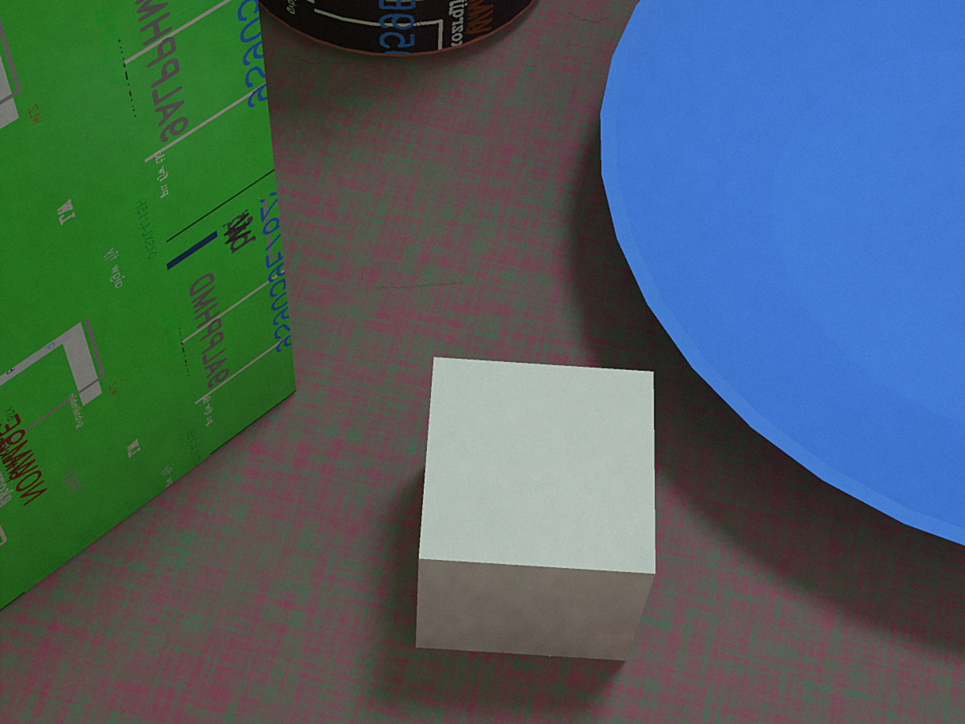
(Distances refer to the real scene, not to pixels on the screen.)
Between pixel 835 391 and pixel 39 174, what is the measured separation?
0.157m

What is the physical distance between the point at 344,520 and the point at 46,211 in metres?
0.098

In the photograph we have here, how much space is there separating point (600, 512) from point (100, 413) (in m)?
0.082

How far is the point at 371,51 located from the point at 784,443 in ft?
0.427

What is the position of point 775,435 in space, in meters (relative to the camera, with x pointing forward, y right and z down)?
(0.277, 0.051, 0.013)

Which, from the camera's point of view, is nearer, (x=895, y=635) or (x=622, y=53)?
(x=895, y=635)

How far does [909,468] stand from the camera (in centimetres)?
28.5

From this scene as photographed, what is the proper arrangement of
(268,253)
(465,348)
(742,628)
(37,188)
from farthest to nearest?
(465,348), (742,628), (268,253), (37,188)

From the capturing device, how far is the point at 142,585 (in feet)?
0.930

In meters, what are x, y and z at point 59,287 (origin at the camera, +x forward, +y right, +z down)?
(0.228, -0.060, -0.011)

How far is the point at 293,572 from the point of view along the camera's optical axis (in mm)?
286

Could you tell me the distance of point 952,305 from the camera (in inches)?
12.54

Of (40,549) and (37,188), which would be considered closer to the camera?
(37,188)

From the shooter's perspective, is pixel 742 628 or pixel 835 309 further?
pixel 835 309

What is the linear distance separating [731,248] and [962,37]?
0.085 meters

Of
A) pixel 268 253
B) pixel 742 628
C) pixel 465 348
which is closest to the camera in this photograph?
pixel 268 253

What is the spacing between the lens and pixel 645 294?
29.1 centimetres

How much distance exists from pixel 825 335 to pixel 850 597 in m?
0.054

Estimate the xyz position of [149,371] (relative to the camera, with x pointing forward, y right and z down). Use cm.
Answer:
(26.1, -5.4, 0.2)

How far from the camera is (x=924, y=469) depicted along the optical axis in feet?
0.940

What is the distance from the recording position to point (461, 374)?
0.874ft

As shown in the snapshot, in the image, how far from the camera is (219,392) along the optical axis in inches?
11.15

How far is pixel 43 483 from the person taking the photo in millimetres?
261
